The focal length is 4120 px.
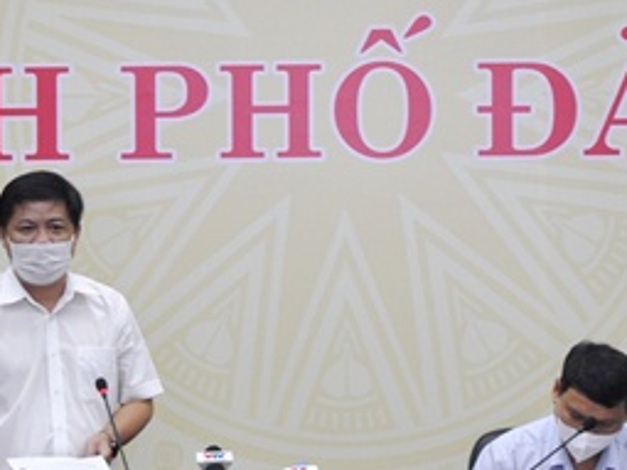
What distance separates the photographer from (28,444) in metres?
8.42

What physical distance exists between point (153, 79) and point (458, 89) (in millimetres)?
721

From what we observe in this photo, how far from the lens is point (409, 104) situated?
9.73 m

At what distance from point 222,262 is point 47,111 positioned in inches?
21.4

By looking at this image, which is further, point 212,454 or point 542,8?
point 542,8

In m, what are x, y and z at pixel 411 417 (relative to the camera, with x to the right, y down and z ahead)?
(0.23, 0.43, 9.77)

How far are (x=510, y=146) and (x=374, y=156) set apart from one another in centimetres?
32

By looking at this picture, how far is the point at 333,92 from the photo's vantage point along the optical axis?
32.0 ft

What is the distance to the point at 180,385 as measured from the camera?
32.2ft

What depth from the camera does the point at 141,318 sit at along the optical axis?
978 centimetres

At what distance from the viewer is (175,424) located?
980 cm

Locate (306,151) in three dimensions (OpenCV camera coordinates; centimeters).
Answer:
(-2, -20, 977)

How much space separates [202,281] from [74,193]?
133 centimetres

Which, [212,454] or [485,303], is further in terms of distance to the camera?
[485,303]

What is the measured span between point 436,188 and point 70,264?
1035 mm

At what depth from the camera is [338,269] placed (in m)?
9.74

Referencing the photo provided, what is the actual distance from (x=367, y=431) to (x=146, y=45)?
106 cm

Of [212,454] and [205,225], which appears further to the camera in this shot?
[205,225]

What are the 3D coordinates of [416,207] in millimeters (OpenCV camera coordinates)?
(244, -64, 9735)

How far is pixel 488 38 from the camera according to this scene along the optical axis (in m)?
9.69

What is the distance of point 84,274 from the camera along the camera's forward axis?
32.1 ft
